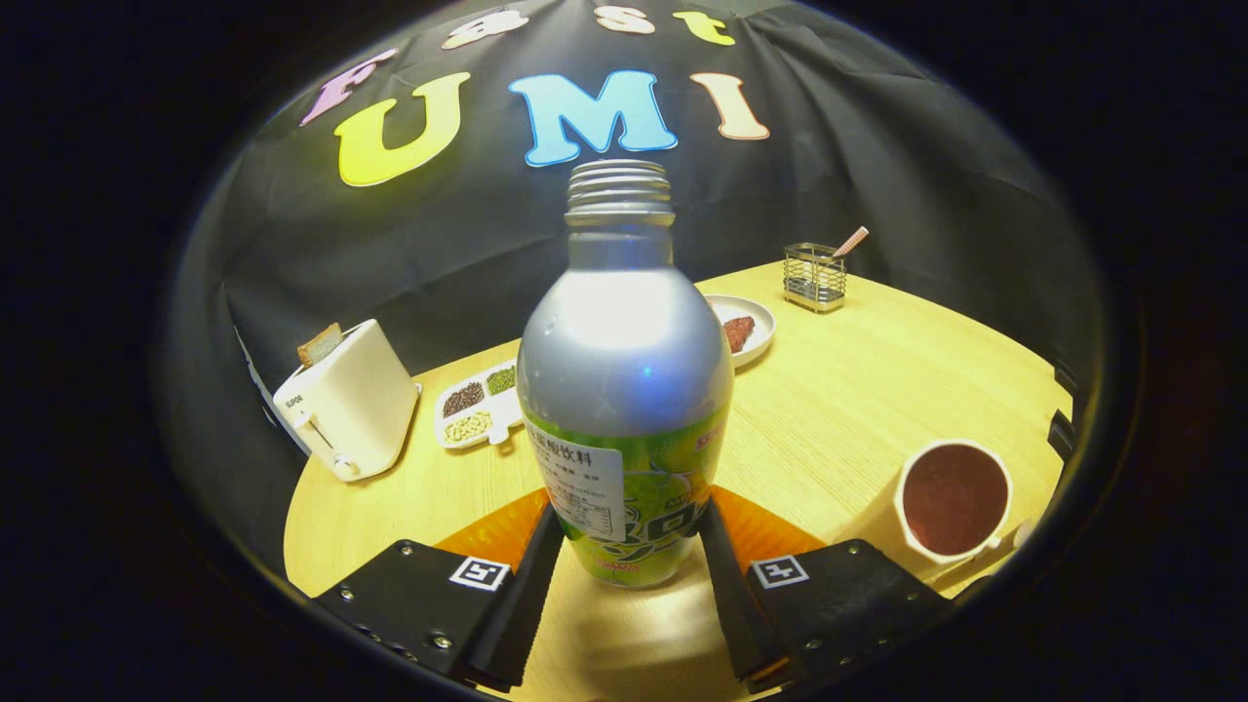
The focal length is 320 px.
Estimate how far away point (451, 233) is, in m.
0.465
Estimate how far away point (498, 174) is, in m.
0.449
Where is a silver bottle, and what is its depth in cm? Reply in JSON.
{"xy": [626, 357], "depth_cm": 7.1}
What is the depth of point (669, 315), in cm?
7.5
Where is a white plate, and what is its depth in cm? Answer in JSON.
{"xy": [729, 305], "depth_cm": 45.7}
